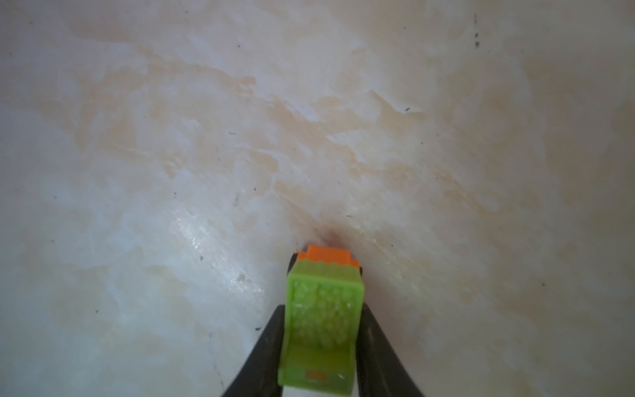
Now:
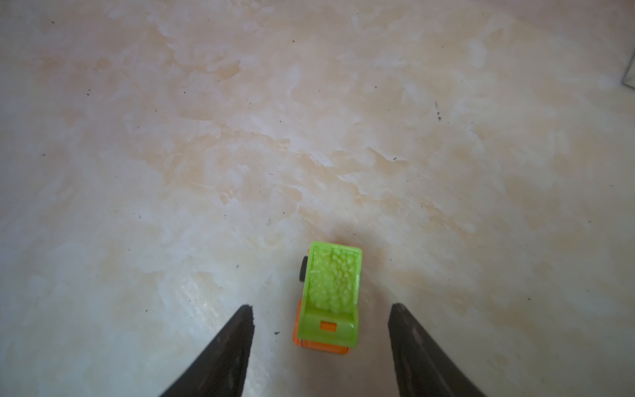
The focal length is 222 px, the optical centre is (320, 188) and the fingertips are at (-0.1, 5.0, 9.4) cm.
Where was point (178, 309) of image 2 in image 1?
[135, 307]
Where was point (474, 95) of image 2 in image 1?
[531, 5]
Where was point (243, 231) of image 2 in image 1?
[203, 214]
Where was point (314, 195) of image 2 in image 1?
[295, 164]
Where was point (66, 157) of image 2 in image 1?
out of view
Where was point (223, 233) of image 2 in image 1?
[176, 217]
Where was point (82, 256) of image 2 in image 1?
out of view
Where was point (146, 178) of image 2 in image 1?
[48, 141]
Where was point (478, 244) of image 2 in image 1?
[498, 225]
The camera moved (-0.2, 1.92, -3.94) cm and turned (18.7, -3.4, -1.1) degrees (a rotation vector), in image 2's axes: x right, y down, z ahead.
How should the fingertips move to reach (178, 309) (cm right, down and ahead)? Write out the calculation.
In image 1: (135, 307)
Lens distortion: small
Without the rotation = (135, 307) rotated by (-18.7, 3.4, 1.1) degrees = (107, 409)
Disparity in y = 409 - 309 = 100 px
Pixels from centre = 409 - 188 = 221 px
Depth = (focal length * move down - pixels from centre * move ahead) / disparity = (222 * 1.92 - 221 * (-3.94)) / 100 = (426.24 - (-870.74)) / 100 = 1296.98 / 100 = 13.0 cm
Right of the camera ~ -8.4 cm
Down from the camera ~ 6.6 cm
From the fingertips = (right, down, depth) - fingertips = (-8.4, 6.6, 13.0) - (-0.1, 5.0, 9.4) = (-8.3, 1.6, 3.6) cm
Between the fingers? no
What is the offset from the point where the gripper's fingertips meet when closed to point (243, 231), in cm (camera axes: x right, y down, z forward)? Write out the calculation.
In image 1: (203, 214)
Lens distortion: small
Without the rotation = (203, 214) rotated by (-18.7, 3.4, 1.1) degrees = (208, 289)
Disparity in y = 289 - 231 = 58 px
Pixels from centre = 289 - 188 = 101 px
Depth = (focal length * move down - pixels from centre * move ahead) / disparity = (222 * 1.92 - 101 * (-3.94)) / 58 = (426.24 - (-397.94)) / 58 = 824.18 / 58 = 14.2 cm
Right of the camera ~ -5.0 cm
Down from the camera ~ 2.5 cm
From the fingertips = (right, down, depth) - fingertips = (-5.0, 2.5, 14.2) - (-0.1, 5.0, 9.4) = (-4.9, -2.5, 4.8) cm
Between the fingers? no
